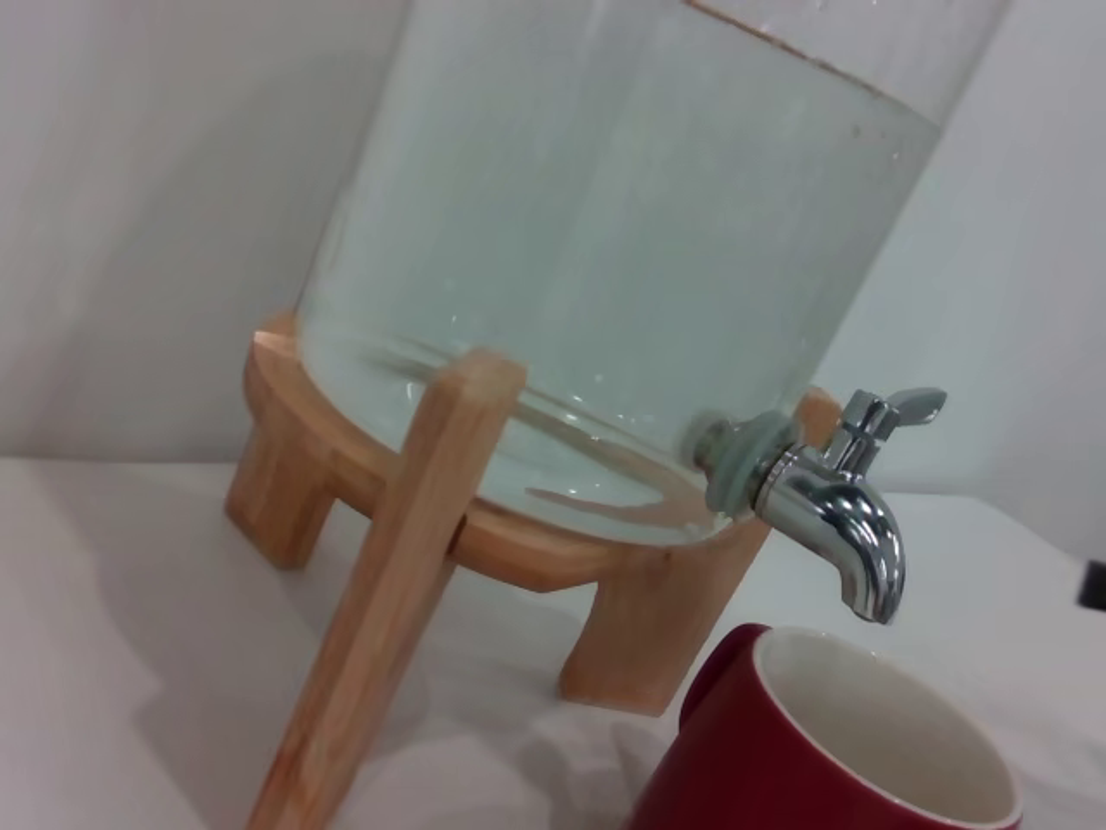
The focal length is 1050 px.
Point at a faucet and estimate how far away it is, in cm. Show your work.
Position in the image: (807, 491)
Opposite edges: (689, 456), (883, 500)
Size in the image = sqrt((883 - 689)**2 + (500 - 456)**2) = 199 px
Real size ~ 5.1 cm
Distance from the camera = focal length * real size / size in the image = 1050 * 5.1 / 199 = 26.9 cm
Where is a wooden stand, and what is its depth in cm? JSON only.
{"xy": [662, 597], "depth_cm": 36.2}
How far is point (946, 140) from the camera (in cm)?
60.4
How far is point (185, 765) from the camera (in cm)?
28.5
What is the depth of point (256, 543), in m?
0.388
